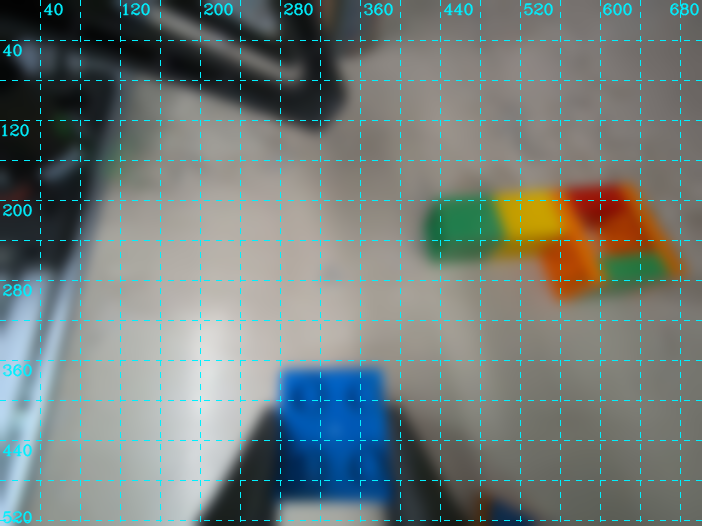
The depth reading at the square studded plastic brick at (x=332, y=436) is 9.1 cm.
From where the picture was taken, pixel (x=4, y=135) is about 18.5 cm away.
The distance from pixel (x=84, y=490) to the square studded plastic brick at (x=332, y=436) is 16.6 cm.
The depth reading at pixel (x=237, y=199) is 23.1 cm.
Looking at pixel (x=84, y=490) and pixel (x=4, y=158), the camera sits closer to pixel (x=84, y=490).
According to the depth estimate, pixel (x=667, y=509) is 16.9 cm from the camera.
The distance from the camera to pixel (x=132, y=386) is 17.3 cm.
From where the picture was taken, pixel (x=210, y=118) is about 26.5 cm away.
